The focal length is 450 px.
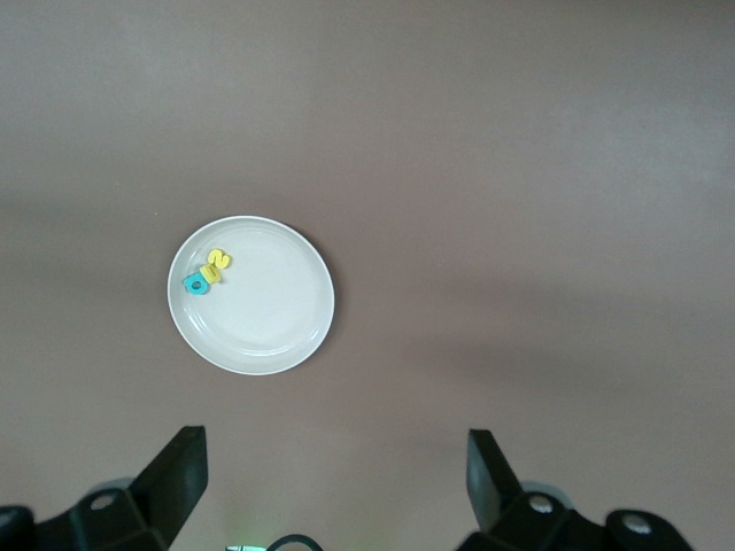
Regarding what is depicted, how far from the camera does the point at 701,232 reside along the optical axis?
530mm

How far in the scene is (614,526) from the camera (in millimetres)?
96

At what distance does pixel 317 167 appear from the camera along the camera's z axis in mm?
513

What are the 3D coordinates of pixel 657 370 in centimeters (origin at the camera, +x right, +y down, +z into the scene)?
(37.6, 12.2, 57.6)

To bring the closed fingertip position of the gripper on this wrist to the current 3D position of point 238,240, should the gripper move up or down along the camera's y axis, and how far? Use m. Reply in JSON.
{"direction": "up", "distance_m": 0.104}

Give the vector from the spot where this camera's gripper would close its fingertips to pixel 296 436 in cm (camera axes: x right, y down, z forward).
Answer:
(-9.0, 15.8, 44.2)

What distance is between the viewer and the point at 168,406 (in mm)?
595

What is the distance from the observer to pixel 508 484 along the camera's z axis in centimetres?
11.5

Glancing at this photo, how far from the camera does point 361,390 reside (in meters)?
0.587

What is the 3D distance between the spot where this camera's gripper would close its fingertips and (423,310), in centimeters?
40.1

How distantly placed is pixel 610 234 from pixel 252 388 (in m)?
0.491

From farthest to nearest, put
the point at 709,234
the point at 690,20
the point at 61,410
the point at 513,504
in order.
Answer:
the point at 61,410 → the point at 709,234 → the point at 690,20 → the point at 513,504

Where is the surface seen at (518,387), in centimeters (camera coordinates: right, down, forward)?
(19.5, 14.5, 58.3)

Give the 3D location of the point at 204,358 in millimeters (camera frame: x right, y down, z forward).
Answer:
(-215, 106, 577)

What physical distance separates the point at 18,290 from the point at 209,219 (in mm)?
266

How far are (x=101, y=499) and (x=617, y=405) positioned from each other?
636 mm

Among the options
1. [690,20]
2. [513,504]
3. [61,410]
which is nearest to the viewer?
[513,504]

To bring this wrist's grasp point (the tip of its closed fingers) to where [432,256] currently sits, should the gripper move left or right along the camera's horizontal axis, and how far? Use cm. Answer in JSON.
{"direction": "right", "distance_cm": 8.6}

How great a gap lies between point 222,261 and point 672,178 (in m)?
0.540

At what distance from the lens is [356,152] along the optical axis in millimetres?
509

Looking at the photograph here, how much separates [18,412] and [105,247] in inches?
10.83

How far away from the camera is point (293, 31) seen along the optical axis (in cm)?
47.6

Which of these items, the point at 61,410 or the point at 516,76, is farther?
the point at 61,410

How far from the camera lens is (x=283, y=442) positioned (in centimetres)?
60.9

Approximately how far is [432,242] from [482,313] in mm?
112

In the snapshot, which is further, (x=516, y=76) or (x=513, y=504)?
(x=516, y=76)

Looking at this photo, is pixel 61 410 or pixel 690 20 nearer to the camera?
pixel 690 20
